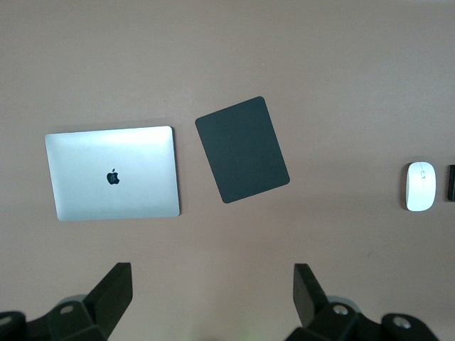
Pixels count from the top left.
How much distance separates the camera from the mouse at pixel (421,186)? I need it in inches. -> about 23.6 in
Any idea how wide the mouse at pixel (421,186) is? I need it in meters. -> about 0.063 m
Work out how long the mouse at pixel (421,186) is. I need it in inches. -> about 4.4 in
